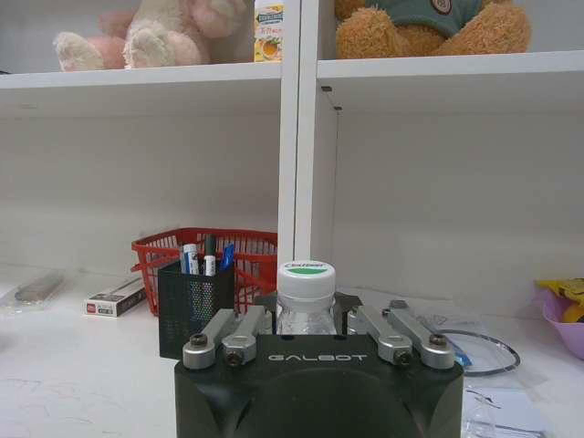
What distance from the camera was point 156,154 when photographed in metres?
0.693

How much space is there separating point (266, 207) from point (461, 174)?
332 millimetres

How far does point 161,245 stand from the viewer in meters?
0.616

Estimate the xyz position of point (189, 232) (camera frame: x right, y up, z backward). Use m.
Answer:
(-0.185, -0.020, -0.672)

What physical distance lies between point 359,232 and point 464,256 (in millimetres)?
175

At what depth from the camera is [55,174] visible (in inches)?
29.71

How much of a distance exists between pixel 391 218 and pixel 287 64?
0.334 m

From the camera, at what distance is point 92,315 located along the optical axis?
1.812 ft

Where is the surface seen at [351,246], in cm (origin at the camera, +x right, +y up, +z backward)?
(11.3, -4.5, -63.2)

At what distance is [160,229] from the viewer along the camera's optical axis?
0.713m

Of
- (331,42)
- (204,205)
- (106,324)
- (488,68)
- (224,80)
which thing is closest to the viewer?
(488,68)

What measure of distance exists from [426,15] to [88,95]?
0.457 metres

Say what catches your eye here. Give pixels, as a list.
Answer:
- red basket (242, 249)
- black mesh pen cup (190, 306)
- small clear jar (306, 296)

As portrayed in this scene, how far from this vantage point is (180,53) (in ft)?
1.476

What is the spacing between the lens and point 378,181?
60.7 cm

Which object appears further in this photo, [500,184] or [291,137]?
[500,184]

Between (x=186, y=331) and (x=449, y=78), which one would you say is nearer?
(x=449, y=78)

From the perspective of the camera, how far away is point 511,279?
1.898 ft
